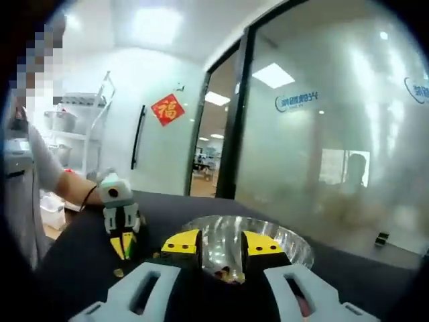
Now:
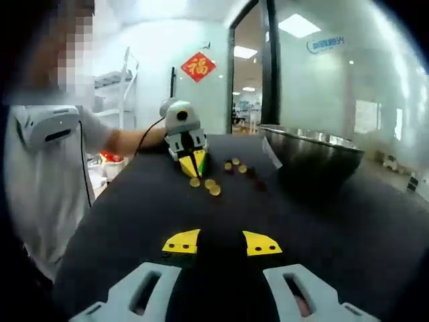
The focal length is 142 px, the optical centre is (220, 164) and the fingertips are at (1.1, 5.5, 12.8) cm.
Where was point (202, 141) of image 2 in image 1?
[133, 221]
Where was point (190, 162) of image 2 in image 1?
[119, 244]
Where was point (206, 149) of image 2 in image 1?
[135, 229]
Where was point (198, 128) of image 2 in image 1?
[131, 204]
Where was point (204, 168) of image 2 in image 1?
[132, 251]
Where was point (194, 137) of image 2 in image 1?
[126, 214]
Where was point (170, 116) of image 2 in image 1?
[102, 192]
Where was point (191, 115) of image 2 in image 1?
[122, 193]
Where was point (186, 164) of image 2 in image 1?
[114, 246]
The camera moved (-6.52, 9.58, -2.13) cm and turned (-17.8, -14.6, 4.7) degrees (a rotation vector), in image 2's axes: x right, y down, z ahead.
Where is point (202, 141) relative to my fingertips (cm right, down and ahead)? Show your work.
Match in image 1: (133, 221)
Lens distortion: too large to triangulate
Estimated depth ~ 28.9 cm
Right of the camera ~ -3.7 cm
Down from the camera ~ -4.9 cm
From the fingertips = (right, down, depth) - fingertips = (-3.7, -4.9, 28.9) - (1.1, 5.5, 12.8) = (-4.8, -10.4, 16.1) cm
Between the fingers? no
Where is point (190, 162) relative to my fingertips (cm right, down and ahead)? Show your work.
Match in image 1: (119, 244)
Lens distortion: too large to triangulate
Estimated depth ~ 24.6 cm
Right of the camera ~ -5.3 cm
Down from the camera ~ -0.5 cm
From the fingertips = (right, down, depth) - fingertips = (-5.3, -0.5, 24.6) - (1.1, 5.5, 12.8) = (-6.4, -6.0, 11.8) cm
Between the fingers? no
